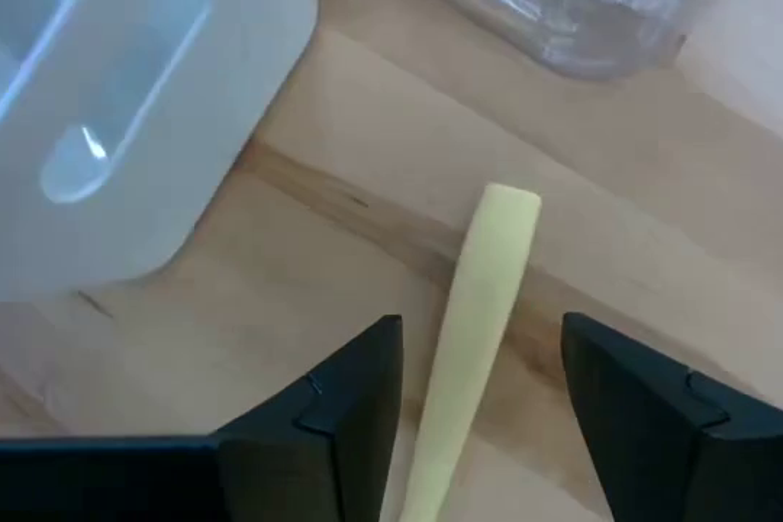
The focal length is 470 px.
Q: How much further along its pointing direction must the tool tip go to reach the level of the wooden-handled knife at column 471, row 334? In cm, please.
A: ~2.8cm
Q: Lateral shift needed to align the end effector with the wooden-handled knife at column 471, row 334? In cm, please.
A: 0.4cm left
